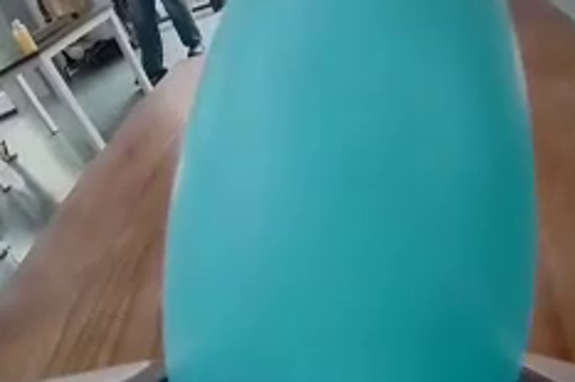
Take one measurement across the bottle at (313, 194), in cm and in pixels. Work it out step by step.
Real size ≈ 5.7 cm
Edge pixels: (173, 194), (534, 194)
Apparent size = 534 - 173 = 361 px
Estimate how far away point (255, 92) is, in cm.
5.0
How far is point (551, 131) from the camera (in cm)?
26.4
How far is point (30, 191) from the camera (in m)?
2.079
